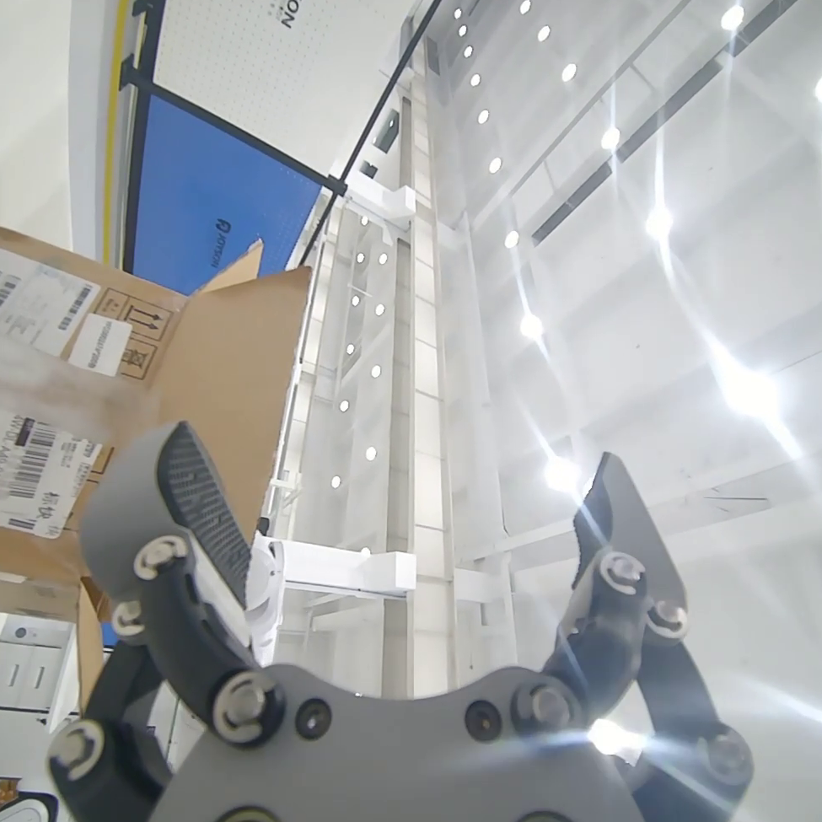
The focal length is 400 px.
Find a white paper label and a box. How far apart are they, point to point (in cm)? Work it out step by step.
White paper label: at (100, 344), depth ≈ 27.5 cm
Box: at (212, 357), depth ≈ 28.1 cm
Gap across the image ≈ 8.0 cm
Depth gap = 28.1 - 27.5 = 0.6 cm
Distance = √(gap across the image² + depth gap²) = √(8.0² + 0.6²) = 8.0 cm
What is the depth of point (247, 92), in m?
1.825
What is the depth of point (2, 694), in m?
2.104
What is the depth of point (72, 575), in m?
0.220
